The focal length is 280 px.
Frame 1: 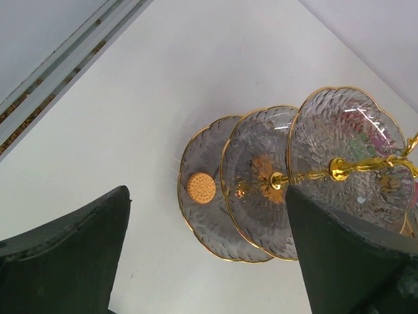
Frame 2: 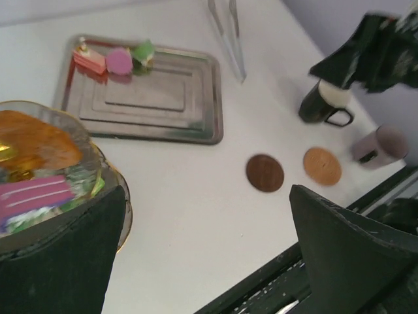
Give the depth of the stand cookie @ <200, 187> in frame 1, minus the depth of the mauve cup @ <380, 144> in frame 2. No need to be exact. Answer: -208 mm
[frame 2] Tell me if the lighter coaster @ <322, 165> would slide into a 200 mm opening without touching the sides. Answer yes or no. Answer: yes
